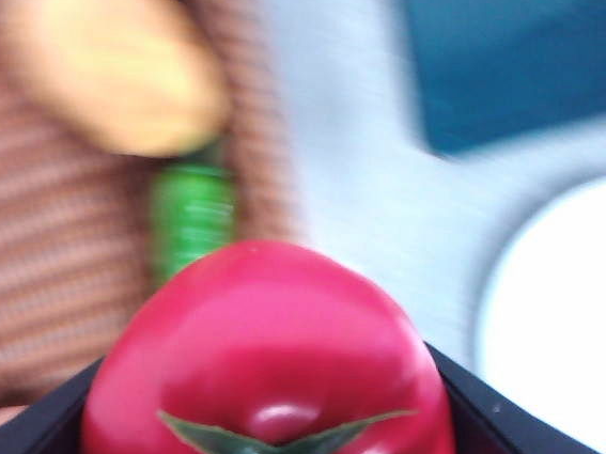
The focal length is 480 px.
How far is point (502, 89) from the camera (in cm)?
27.8
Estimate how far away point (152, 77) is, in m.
0.20
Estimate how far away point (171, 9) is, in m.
0.20
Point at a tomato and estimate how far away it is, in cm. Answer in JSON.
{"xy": [269, 344], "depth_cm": 7.6}
